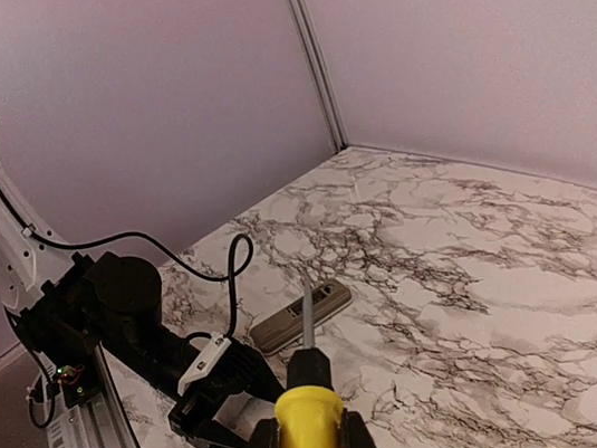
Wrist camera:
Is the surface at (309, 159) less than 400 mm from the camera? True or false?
False
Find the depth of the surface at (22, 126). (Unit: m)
0.569 m
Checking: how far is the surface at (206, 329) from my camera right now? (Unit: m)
0.516 m
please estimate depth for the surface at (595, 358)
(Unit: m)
0.282 m
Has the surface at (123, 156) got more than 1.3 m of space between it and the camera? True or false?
False
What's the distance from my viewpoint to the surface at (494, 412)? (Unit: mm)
285 mm
